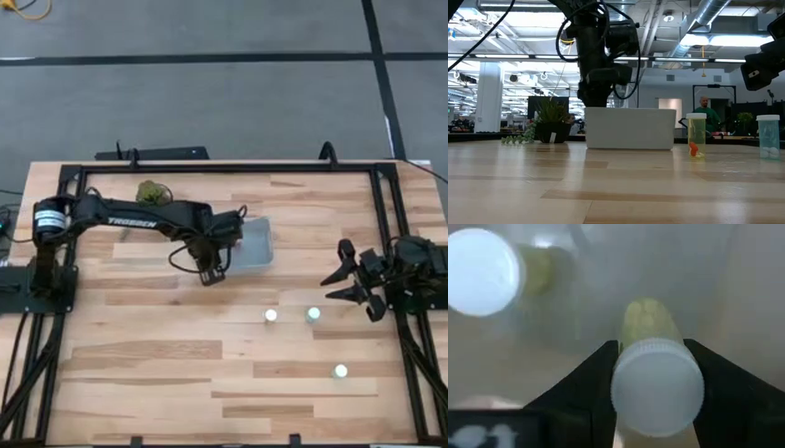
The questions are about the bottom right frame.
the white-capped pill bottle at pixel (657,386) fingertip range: 30 mm
